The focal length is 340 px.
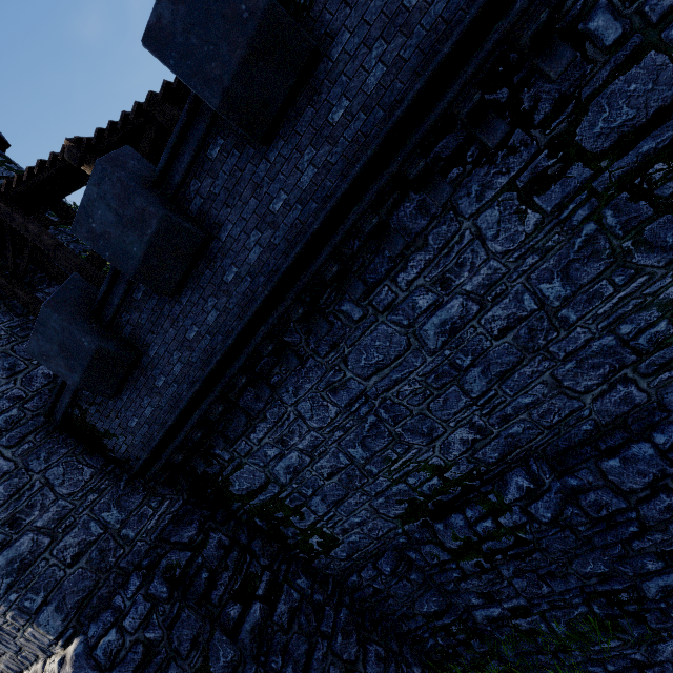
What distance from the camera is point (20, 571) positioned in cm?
633

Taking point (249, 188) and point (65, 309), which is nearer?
point (249, 188)

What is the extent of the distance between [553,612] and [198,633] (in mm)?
7399

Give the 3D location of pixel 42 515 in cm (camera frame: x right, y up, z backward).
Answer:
(-612, -373, -701)

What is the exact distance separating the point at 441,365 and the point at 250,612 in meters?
7.05

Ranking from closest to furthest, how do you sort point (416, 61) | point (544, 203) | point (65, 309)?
point (416, 61) < point (544, 203) < point (65, 309)

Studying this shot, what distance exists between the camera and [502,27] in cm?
405

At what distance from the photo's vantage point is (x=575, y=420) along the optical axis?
20.8 ft

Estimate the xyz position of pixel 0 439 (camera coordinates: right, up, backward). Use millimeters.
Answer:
(-7375, -2251, -7387)

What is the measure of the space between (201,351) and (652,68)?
797 centimetres

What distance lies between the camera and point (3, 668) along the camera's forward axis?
8.46 metres

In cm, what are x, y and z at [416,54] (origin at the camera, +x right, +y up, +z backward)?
(101, 355, -423)

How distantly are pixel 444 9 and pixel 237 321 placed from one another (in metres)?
5.24

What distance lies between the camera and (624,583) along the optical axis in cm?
643

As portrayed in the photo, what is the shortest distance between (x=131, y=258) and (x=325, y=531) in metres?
7.78

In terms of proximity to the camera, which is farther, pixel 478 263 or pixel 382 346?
pixel 382 346

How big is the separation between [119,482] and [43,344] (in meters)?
3.84

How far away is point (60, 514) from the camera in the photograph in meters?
7.19

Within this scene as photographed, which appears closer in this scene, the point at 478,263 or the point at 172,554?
the point at 478,263

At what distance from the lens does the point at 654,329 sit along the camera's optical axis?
216 inches

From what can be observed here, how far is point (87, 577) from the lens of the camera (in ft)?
22.4

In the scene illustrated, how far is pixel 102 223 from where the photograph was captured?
17.4 ft

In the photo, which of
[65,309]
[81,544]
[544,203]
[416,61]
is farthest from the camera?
[81,544]
